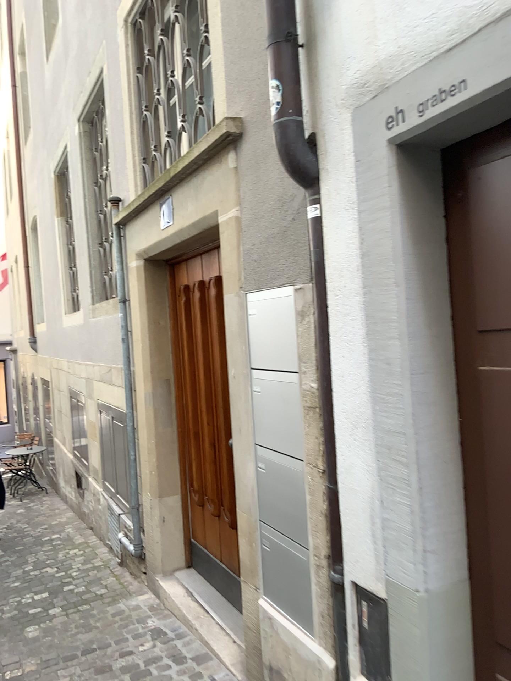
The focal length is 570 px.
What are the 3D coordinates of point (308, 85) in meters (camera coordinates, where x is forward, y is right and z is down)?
(1.80, 0.16, -0.80)

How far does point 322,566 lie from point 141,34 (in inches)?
134

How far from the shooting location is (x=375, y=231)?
61.6 inches

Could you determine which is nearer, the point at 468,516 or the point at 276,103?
the point at 468,516

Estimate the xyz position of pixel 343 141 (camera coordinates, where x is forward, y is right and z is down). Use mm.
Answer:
(1656, 252, -574)

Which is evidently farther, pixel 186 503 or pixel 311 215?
pixel 186 503

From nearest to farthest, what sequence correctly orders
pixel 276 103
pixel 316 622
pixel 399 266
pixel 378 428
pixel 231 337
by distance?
1. pixel 399 266
2. pixel 378 428
3. pixel 276 103
4. pixel 316 622
5. pixel 231 337

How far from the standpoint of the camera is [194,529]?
12.6ft

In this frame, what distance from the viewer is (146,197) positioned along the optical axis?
3396 mm

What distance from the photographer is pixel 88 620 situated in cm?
361

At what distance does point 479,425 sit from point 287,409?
2.57 ft

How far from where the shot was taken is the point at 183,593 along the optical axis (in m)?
3.54

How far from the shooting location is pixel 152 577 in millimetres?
4070

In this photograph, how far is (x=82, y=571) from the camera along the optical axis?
451 cm

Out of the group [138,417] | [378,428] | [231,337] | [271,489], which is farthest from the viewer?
[138,417]

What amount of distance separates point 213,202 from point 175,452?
76.8 inches

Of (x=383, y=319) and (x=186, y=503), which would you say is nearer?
(x=383, y=319)

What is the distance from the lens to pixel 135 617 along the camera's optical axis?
11.7 ft

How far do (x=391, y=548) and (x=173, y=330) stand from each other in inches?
96.0

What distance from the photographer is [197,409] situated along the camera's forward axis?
3588 mm

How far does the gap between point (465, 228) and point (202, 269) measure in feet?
6.70

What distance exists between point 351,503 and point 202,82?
7.02ft

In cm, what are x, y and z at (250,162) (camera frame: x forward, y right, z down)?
(227, -3, -70)
